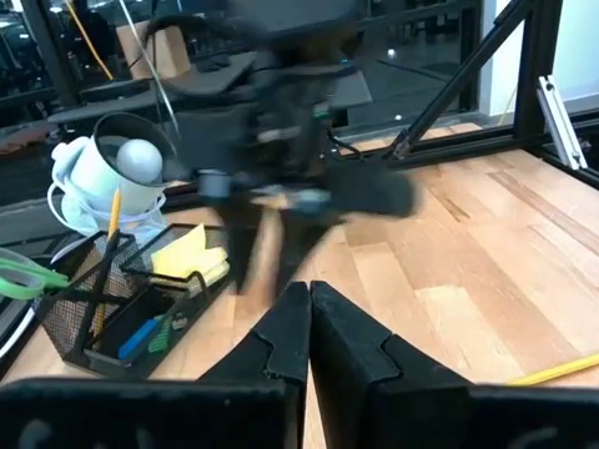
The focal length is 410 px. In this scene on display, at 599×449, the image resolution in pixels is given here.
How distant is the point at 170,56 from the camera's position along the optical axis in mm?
1116

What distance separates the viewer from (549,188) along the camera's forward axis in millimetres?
563

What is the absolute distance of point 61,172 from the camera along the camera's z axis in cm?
47.6

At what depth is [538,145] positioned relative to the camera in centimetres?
68.0

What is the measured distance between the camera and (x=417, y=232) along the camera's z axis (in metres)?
0.515

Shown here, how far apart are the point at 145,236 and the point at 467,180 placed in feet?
1.553

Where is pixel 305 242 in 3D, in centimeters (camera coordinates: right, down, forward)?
(0.3, 1.3, 28.2)

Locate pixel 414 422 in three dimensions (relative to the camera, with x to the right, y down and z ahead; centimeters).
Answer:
(1.3, 2.2, 4.5)

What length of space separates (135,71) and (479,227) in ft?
3.311

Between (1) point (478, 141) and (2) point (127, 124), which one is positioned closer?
(2) point (127, 124)

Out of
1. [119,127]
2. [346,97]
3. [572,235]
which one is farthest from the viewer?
[346,97]

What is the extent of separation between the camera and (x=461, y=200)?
22.45 inches

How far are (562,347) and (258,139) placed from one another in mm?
294

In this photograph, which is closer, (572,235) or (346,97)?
(572,235)

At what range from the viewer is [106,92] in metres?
1.026

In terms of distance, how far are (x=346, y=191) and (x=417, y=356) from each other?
0.171 meters

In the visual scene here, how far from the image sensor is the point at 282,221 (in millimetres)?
261
